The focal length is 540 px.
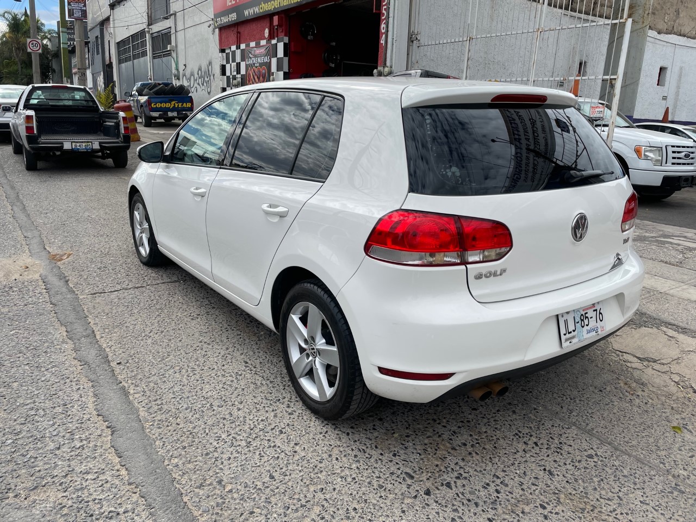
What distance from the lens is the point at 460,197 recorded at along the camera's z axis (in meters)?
2.17

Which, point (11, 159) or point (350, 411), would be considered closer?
point (350, 411)

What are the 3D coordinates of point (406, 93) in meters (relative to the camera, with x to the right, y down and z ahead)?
(0.26, -0.74, 2.37)

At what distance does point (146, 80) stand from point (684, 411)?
106 feet

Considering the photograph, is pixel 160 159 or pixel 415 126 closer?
pixel 415 126

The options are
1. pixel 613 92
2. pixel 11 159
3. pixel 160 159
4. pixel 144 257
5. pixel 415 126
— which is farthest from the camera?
pixel 11 159

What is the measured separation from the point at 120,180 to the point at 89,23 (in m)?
40.3

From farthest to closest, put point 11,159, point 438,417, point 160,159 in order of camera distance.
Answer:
point 11,159 → point 160,159 → point 438,417

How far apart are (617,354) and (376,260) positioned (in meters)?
2.18

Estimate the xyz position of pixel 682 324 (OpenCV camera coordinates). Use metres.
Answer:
(2.46, 0.47, 3.95)

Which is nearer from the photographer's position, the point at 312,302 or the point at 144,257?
the point at 312,302

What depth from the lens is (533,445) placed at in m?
2.56

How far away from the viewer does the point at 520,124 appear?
2477 millimetres

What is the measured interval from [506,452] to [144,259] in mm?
3709

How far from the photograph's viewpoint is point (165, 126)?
2227 centimetres

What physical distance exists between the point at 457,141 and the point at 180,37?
25864 mm

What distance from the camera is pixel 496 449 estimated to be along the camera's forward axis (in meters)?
2.52

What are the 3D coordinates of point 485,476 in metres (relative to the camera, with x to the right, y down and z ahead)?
(0.60, 0.94, 2.35)

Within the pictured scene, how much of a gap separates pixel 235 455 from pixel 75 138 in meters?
9.66

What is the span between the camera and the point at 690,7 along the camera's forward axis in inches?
645

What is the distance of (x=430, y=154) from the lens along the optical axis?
223 centimetres

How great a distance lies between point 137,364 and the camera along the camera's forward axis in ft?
10.5

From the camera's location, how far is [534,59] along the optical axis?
977cm
